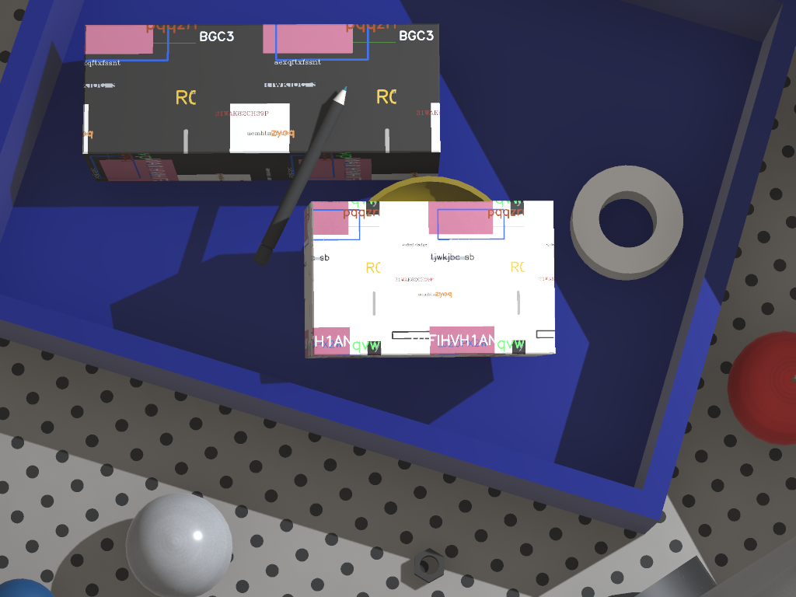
The distance of pixel (114, 101) from the nut seen at (431, 554) is about 1.0 feet.
Going straight from the box seen at (260, 101) to pixel (549, 296) covers 0.6 feet.
Seen from the camera, the box seen at (260, 101) lies at a depth of 4.3 feet.
Along the camera's viewing axis, pixel (549, 296) is 4.2 feet out.
From the viewpoint of this photo, the nut seen at (431, 554) is 4.4 feet away.
The camera is separated from pixel (332, 308) by 4.1 feet.
In this image, the depth of pixel (142, 566) is roughly 4.2 feet.
The distance of pixel (142, 566) from pixel (776, 170) is about 1.4 feet.
